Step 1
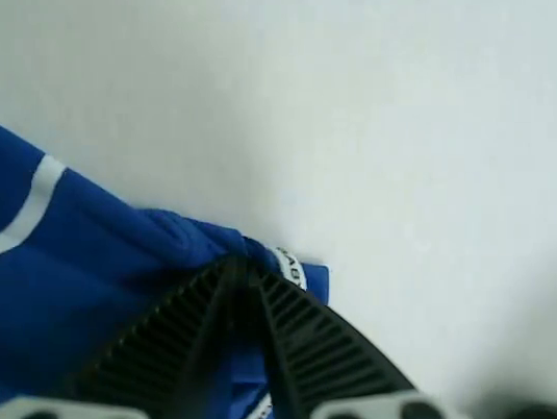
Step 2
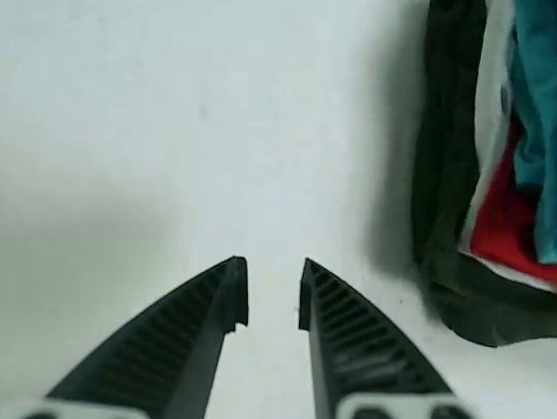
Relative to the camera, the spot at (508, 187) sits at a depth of 18.0 centimetres.
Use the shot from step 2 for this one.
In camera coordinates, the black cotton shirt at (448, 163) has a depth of 20.1 centimetres.
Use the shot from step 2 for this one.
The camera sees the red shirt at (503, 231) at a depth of 17.6 centimetres.
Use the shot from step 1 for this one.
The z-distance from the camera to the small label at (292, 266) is 12.5 centimetres.
